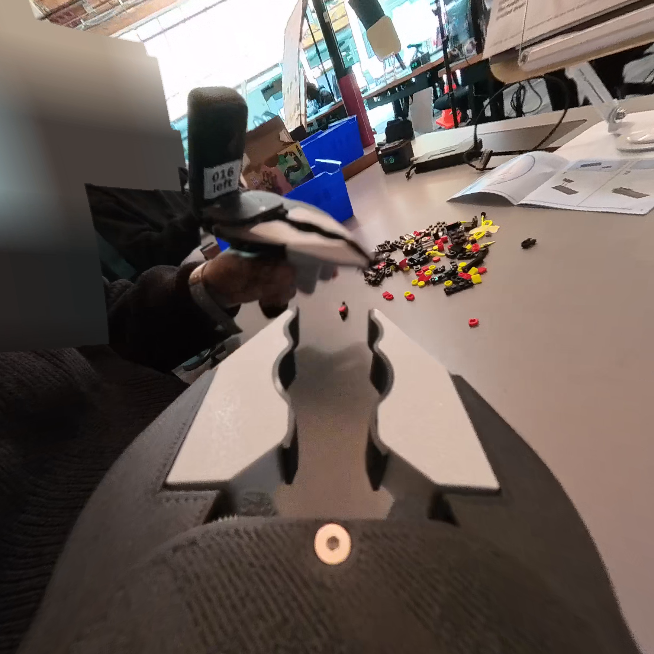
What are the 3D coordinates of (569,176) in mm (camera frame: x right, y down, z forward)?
(307, -188, 375)

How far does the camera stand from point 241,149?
0.271m

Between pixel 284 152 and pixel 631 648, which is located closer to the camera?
pixel 631 648

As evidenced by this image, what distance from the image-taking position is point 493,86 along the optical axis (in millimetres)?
2075

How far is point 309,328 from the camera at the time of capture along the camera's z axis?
389 millimetres

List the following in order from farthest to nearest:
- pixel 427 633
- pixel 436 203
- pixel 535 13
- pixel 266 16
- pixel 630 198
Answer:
pixel 266 16 → pixel 436 203 → pixel 535 13 → pixel 630 198 → pixel 427 633

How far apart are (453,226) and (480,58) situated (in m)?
2.014

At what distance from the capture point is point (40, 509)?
17.2 cm

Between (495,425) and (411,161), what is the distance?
0.806 m

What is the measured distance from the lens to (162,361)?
1.291 ft

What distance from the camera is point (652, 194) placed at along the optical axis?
292mm

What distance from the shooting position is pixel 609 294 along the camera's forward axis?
0.232m

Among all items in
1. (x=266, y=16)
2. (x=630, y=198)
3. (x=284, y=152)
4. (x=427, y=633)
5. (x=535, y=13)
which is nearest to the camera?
(x=427, y=633)

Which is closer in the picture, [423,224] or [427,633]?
[427,633]

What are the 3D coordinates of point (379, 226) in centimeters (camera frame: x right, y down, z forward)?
(9.6, -17.8, 53.8)

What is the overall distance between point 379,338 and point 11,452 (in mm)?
221

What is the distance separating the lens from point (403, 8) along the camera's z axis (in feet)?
15.049

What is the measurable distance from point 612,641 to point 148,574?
0.069 meters

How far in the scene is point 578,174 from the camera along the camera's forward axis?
37.1 centimetres

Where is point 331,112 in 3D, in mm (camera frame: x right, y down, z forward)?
(78, -2736, 3944)

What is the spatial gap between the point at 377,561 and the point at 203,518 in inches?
1.30

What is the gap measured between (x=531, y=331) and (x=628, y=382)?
2.76 inches

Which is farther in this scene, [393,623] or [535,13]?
[535,13]
